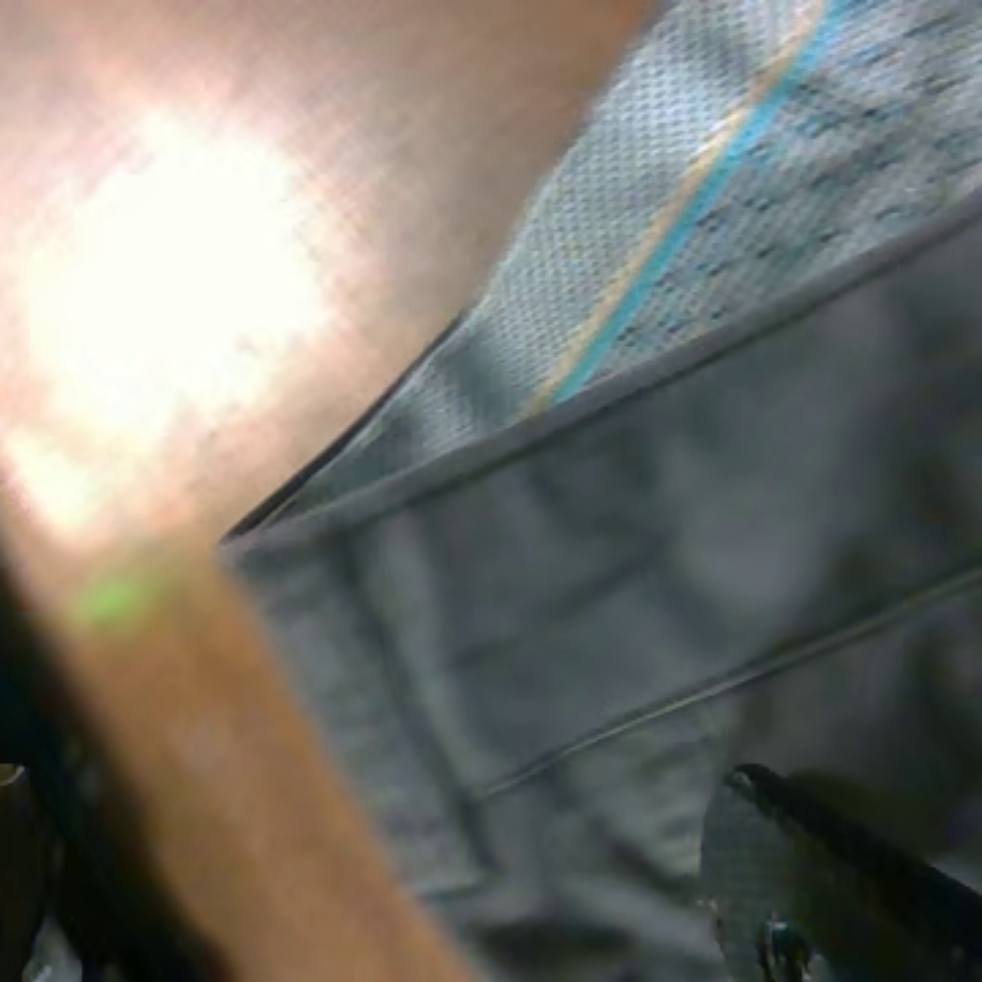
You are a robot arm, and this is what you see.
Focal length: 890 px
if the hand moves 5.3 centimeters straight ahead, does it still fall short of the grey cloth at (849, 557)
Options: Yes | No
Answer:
No
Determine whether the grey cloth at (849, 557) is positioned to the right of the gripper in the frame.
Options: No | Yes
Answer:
Yes
